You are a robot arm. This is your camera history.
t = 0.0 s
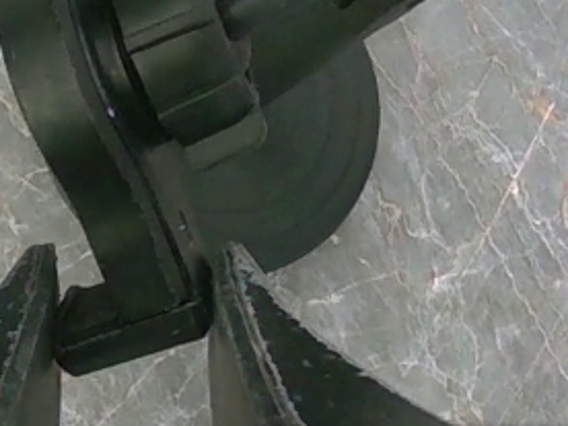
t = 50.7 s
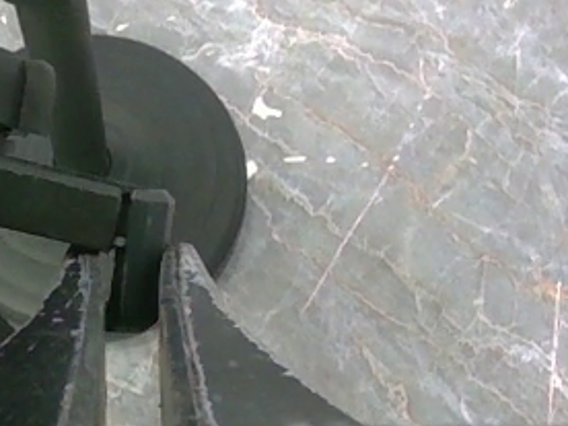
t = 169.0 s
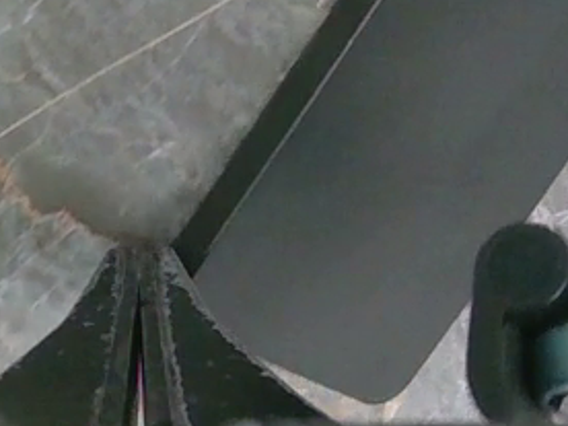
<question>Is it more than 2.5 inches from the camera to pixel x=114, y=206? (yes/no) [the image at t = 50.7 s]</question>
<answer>Yes.</answer>
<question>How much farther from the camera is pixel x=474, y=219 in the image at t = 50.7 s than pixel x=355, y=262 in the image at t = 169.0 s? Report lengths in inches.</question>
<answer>6.2 inches.</answer>
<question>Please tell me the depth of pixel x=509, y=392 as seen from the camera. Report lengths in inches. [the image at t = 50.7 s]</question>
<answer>12.6 inches.</answer>
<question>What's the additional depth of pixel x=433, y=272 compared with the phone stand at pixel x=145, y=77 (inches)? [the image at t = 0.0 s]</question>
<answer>7.9 inches.</answer>
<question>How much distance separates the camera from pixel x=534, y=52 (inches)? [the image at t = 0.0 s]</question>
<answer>13.2 inches.</answer>
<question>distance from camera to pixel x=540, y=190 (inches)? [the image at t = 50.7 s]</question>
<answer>13.6 inches.</answer>
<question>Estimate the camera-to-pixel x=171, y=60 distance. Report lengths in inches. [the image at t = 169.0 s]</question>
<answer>5.5 inches.</answer>
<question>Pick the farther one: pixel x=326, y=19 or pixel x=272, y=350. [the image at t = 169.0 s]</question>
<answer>Pixel x=272, y=350.</answer>
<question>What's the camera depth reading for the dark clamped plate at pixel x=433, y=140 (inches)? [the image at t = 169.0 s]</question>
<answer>7.0 inches.</answer>
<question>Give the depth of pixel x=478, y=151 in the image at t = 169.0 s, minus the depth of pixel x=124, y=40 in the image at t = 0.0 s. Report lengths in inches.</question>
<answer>2.8 inches.</answer>
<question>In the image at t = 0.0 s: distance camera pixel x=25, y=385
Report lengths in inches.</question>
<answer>3.5 inches.</answer>
